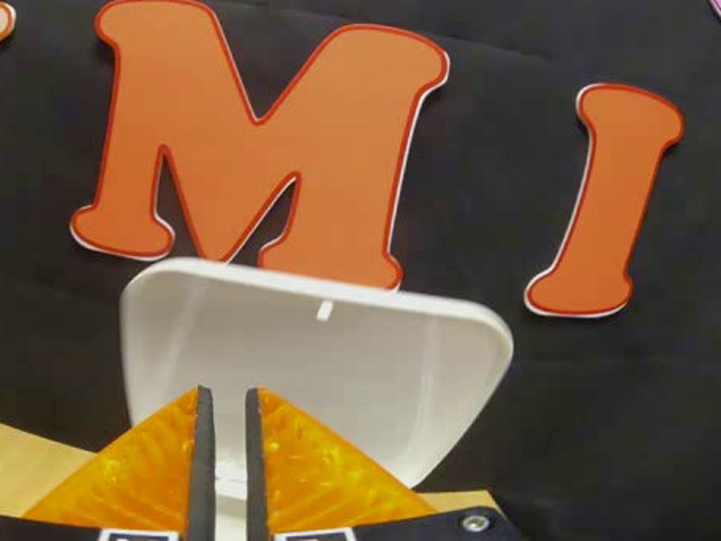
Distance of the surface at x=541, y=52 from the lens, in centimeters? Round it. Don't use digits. Forty-eight centimetres.
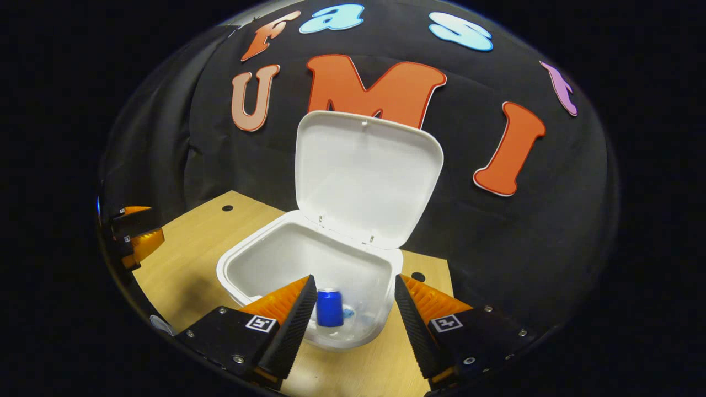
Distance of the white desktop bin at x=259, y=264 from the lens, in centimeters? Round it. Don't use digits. Twenty-one centimetres.
